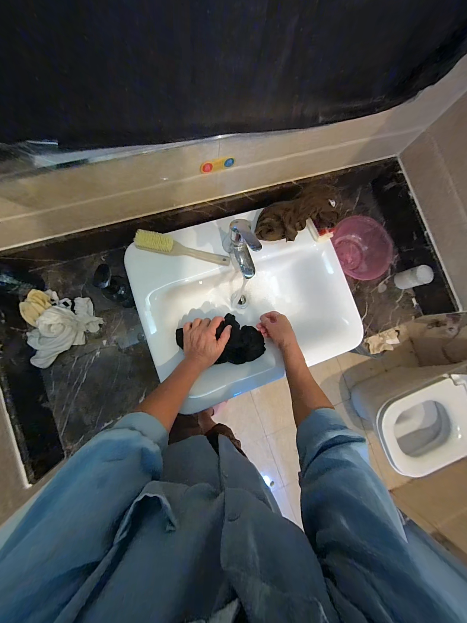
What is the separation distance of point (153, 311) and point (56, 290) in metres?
0.29

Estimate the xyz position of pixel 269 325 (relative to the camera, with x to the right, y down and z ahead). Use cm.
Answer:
(9.1, 3.6, 55.3)

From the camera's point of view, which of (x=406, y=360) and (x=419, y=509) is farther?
(x=406, y=360)

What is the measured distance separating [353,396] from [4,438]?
1.50 meters

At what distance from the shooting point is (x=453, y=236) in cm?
57.8

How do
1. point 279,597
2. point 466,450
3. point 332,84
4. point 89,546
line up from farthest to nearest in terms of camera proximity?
point 466,450
point 332,84
point 89,546
point 279,597

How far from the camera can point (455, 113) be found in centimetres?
51.2

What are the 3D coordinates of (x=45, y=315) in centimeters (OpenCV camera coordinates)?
(-44.8, 1.0, 51.2)

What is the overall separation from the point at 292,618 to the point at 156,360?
1.419 ft

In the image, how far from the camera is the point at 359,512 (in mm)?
241

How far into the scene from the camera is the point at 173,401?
42.8cm

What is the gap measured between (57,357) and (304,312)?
685mm

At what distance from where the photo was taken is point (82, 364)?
566 millimetres

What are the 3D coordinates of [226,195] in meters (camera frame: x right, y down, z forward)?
(-0.019, -0.306, 0.569)

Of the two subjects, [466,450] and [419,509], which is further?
[419,509]

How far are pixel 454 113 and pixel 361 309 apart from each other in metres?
0.52

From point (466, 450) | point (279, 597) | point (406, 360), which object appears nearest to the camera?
point (279, 597)

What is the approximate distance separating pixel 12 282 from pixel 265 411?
4.003 feet

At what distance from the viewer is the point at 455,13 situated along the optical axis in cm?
27.7

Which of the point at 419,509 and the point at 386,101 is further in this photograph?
the point at 419,509

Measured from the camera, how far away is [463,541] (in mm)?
944

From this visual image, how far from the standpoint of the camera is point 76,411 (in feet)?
1.79

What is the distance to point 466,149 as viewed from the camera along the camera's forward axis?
0.51 meters
